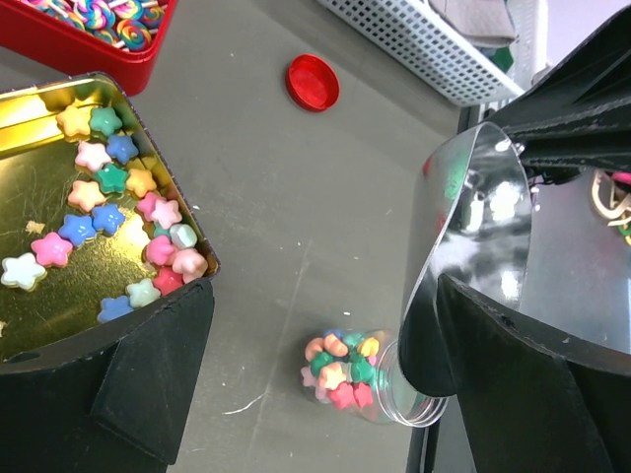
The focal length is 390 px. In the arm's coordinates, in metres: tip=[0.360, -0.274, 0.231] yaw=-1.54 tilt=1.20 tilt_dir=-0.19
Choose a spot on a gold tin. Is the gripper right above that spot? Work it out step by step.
Gold tin: pixel (37, 171)
Going straight down, the gripper lands at: (202, 316)
Error right in the image ≈ -0.132 m
Error up in the image ≈ 0.100 m
Image right, in the arm's axes = (cos(yaw), sin(yaw)) = (cos(-1.54), sin(-1.54)) = (0.031, -1.000)
Image up, in the arm's axes = (-sin(yaw), cos(yaw)) = (1.000, 0.031)
Move = error right · image right + error up · image up = -0.132 · (0.031, -1.000) + 0.100 · (1.000, 0.031) = (0.096, 0.135) m
Goal = tip + move = (0.360, -0.274) + (0.096, 0.135) = (0.456, -0.139) m
Length of the move = √(0.096² + 0.135²) = 0.166 m
Lined up (within 0.02 m)? 0.166 ≥ 0.02, so no
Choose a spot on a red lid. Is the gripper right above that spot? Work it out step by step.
Red lid: pixel (312, 83)
Going straight down, the gripper lands at: (202, 316)
Error right in the image ≈ 0.100 m
Error up in the image ≈ 0.265 m
Image right, in the arm's axes = (cos(yaw), sin(yaw)) = (cos(-1.54), sin(-1.54)) = (0.031, -1.000)
Image up, in the arm's axes = (-sin(yaw), cos(yaw)) = (1.000, 0.031)
Move = error right · image right + error up · image up = 0.100 · (0.031, -1.000) + 0.265 · (1.000, 0.031) = (0.268, -0.092) m
Goal = tip + move = (0.360, -0.274) + (0.268, -0.092) = (0.628, -0.366) m
Length of the move = √(0.268² + (-0.092)²) = 0.283 m
Lined up (within 0.02 m)? 0.283 ≥ 0.02, so no
